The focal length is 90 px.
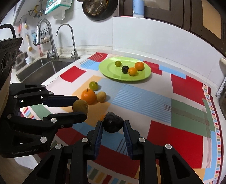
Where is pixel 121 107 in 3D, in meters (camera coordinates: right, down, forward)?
(0.021, 0.040, 0.225)

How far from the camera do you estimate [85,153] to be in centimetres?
6.1

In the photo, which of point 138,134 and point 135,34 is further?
point 135,34

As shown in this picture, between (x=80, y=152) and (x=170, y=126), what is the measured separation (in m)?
0.210

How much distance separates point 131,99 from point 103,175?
0.202 metres

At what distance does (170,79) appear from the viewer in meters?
0.340

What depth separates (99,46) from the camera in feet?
1.680

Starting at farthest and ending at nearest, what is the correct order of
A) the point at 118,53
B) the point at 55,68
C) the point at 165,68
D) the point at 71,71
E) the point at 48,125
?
the point at 55,68 → the point at 118,53 → the point at 165,68 → the point at 71,71 → the point at 48,125

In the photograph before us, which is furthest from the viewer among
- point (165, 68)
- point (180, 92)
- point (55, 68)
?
point (55, 68)

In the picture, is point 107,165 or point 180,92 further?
point 180,92

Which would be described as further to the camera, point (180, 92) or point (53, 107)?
point (180, 92)

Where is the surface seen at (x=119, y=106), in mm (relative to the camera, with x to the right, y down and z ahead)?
(16, 38, 228)

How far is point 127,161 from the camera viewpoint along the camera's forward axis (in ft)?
0.417

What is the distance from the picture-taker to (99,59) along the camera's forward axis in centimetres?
47.0

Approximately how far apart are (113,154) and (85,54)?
60.0 centimetres

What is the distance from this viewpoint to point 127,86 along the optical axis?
29.3 centimetres

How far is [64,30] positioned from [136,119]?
0.778 m

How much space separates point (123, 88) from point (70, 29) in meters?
0.614

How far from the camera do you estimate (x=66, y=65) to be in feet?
1.682

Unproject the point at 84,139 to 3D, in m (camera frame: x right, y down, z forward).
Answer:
(-0.027, 0.044, 0.073)

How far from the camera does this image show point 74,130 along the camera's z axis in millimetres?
173

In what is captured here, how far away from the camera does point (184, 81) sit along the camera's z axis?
1.086ft

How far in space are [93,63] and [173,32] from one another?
1.411ft
